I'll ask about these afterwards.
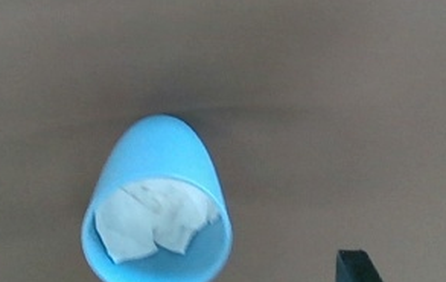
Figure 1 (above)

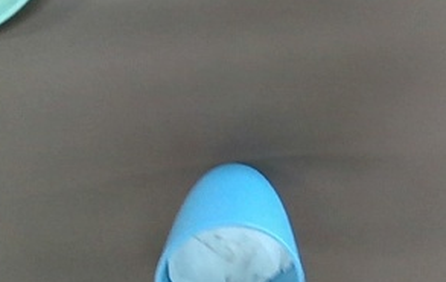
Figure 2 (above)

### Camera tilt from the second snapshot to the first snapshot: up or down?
down

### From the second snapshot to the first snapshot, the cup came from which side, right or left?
right

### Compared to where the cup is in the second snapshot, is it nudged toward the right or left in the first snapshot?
left

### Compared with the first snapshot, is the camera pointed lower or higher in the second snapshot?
higher

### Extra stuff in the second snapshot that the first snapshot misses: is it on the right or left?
left

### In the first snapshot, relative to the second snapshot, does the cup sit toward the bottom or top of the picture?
top

